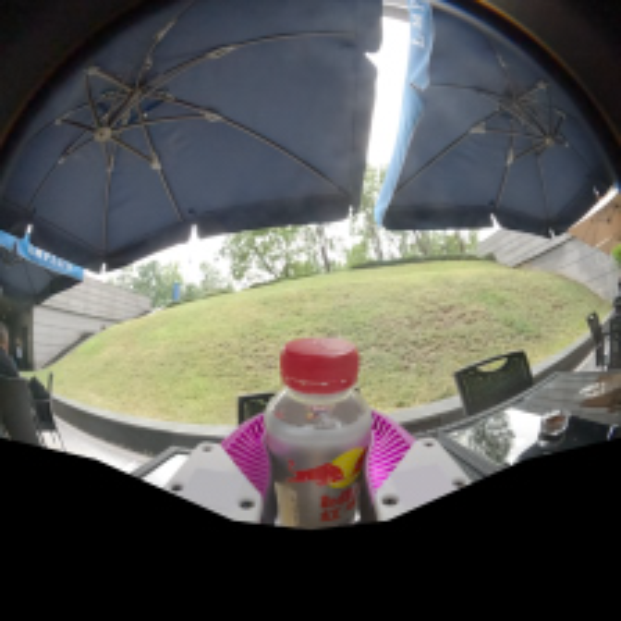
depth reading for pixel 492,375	0.76 m.
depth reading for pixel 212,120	1.00 m.
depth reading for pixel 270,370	3.05 m.
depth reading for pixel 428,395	2.18 m.
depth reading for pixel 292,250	4.86 m.
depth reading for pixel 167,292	4.94 m.
